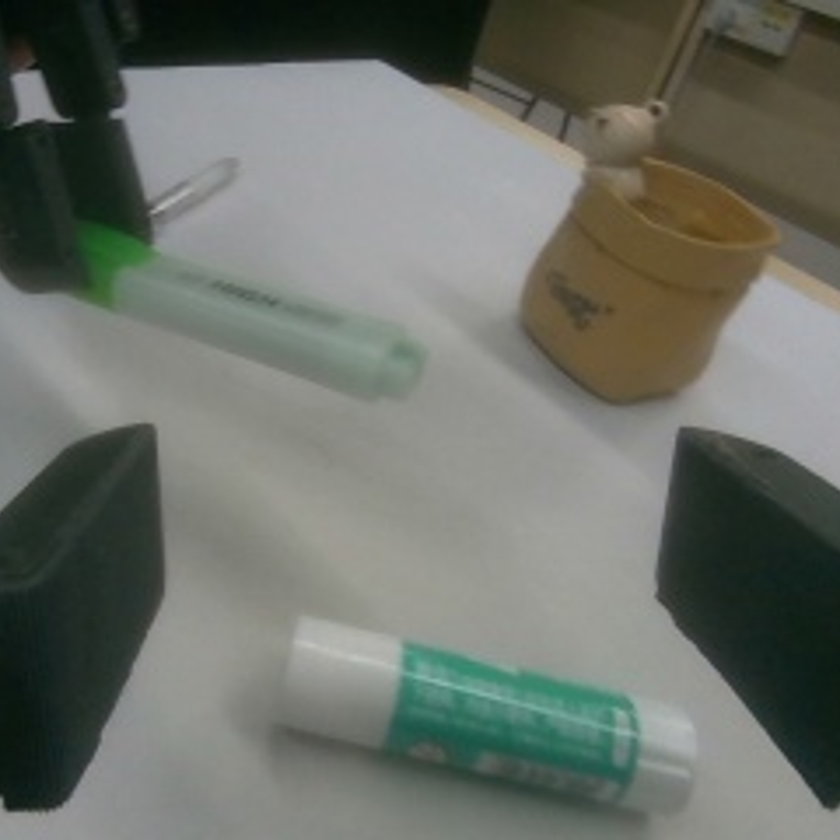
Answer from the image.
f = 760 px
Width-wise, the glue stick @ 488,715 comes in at 2.5cm.
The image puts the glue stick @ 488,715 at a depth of 17.3cm.
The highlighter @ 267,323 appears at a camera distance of 18.5cm.
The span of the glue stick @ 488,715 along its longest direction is 9.7cm.
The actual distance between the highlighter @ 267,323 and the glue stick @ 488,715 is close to 10.5cm.
